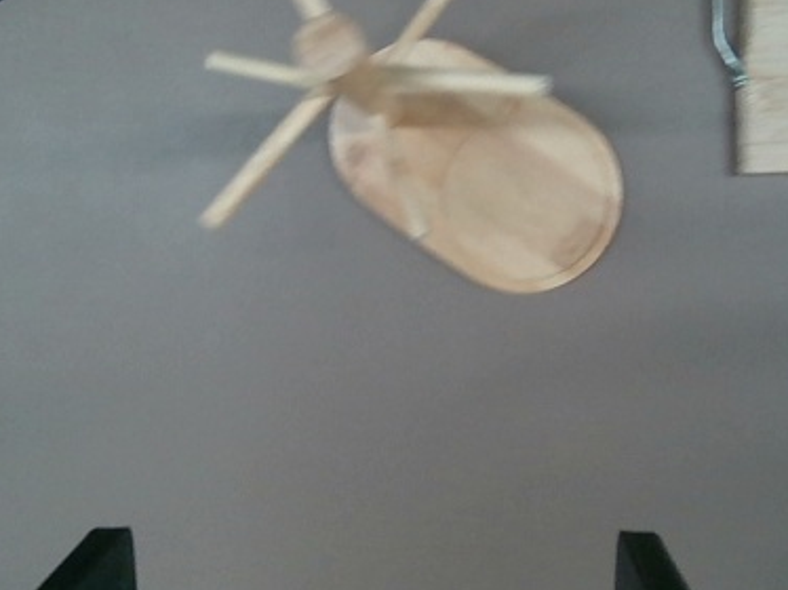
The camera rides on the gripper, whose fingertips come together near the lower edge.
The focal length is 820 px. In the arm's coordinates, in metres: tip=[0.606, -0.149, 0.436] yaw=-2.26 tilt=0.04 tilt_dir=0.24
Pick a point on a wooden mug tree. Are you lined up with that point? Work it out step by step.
Wooden mug tree: at (464, 150)
Going straight down, the gripper lands at: (431, 315)
Gap right in the image ≈ 0.026 m
Gap up in the image ≈ 0.119 m
Image right, in the arm's axes = (cos(yaw), sin(yaw)) = (cos(-2.26), sin(-2.26)) = (-0.636, -0.772)
Image up, in the arm's axes = (-sin(yaw), cos(yaw)) = (0.772, -0.636)
Move = gap right × image right + gap up × image up = 0.026 × (-0.636, -0.772) + 0.119 × (0.772, -0.636) = (0.075, -0.096) m
Target = tip + move = (0.606, -0.149) + (0.075, -0.096) = (0.681, -0.245) m
Distance to move = √(0.075² + (-0.096)²) = 0.122 m
Lined up (within 0.02 m)? 0.122 ≥ 0.02, so no
